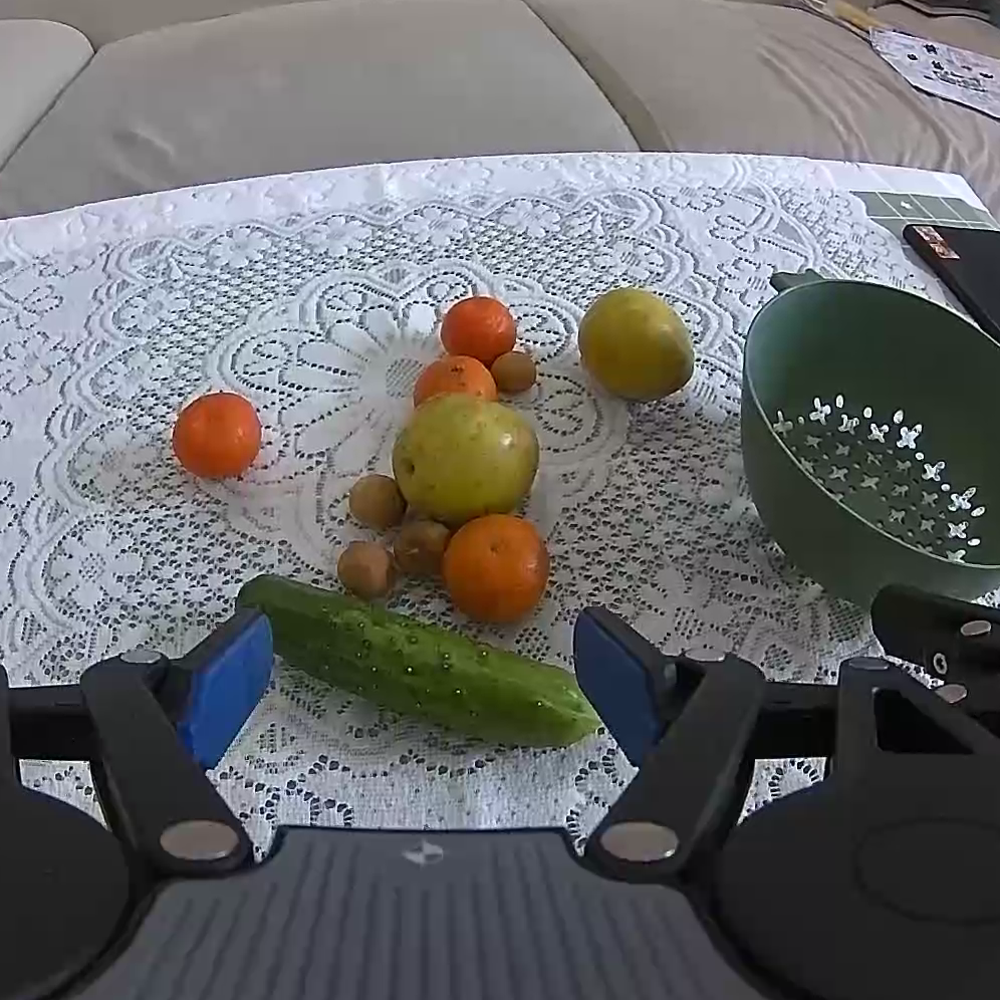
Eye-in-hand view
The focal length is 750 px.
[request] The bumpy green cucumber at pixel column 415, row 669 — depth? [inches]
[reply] around 11.0 in
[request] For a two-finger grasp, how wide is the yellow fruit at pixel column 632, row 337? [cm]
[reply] around 6.7 cm
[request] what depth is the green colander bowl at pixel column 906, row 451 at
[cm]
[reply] around 38.7 cm
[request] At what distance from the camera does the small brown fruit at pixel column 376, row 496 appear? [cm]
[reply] around 36.1 cm
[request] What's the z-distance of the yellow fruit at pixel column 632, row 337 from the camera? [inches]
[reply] around 15.4 in
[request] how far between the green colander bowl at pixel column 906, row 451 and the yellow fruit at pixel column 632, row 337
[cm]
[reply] around 19.1 cm
